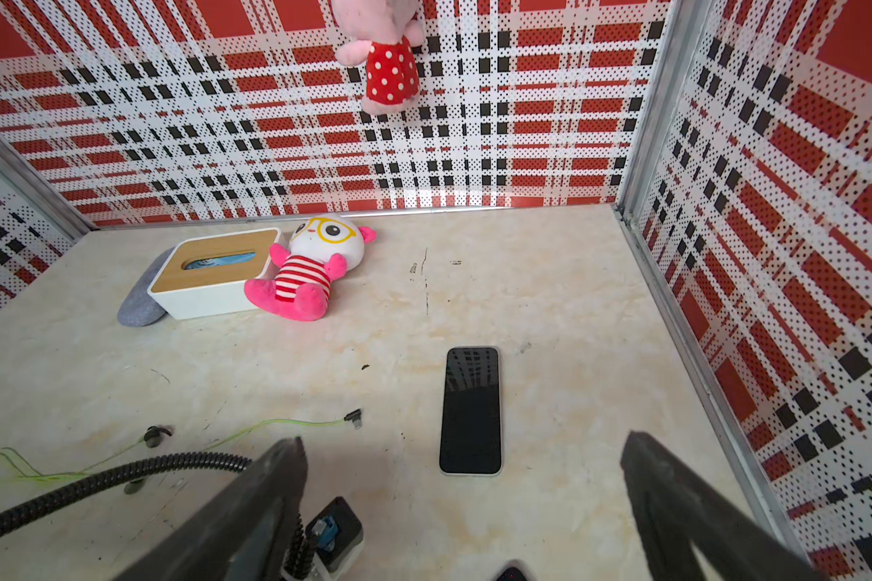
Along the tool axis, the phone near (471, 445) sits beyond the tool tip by 20 centimetres.
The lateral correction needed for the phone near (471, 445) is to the right.
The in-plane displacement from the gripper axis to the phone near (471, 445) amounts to 1 centimetre right and 25 centimetres down.
